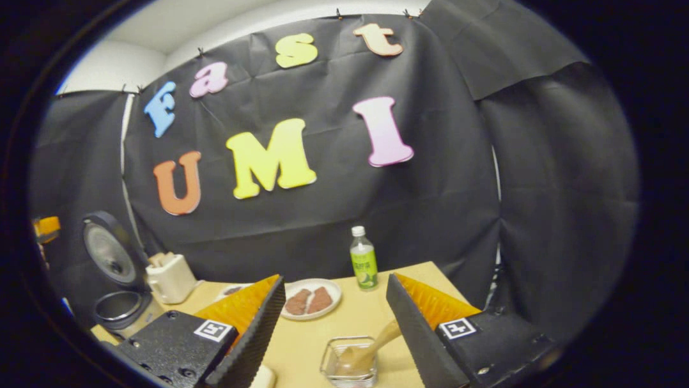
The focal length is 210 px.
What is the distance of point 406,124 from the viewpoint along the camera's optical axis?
73.1cm

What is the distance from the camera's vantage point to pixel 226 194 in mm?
794

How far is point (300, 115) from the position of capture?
2.609 ft

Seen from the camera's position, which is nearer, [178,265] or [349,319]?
[349,319]

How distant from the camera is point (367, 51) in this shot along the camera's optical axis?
73.3 centimetres

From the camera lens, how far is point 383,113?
0.738 m

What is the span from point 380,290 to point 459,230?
451mm

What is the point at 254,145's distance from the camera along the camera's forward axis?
79.8cm

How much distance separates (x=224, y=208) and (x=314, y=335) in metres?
0.699

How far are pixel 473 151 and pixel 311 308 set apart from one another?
852 mm

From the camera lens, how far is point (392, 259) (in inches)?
30.45

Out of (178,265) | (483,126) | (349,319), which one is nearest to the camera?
(349,319)

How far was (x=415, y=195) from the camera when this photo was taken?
748mm

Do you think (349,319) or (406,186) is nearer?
(349,319)

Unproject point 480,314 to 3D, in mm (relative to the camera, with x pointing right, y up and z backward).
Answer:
(66, -63, -64)

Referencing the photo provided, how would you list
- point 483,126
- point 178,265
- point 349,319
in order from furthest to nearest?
1. point 483,126
2. point 178,265
3. point 349,319

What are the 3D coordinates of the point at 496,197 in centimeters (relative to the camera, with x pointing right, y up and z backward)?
(65.5, -1.4, -71.1)

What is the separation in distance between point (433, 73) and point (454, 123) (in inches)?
11.07

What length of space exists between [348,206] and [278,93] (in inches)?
25.23

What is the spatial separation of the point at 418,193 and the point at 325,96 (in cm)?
58.4

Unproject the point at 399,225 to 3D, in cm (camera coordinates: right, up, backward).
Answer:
(21.2, -13.7, -76.2)

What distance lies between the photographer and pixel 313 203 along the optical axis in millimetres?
789

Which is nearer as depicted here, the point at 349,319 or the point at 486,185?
the point at 349,319
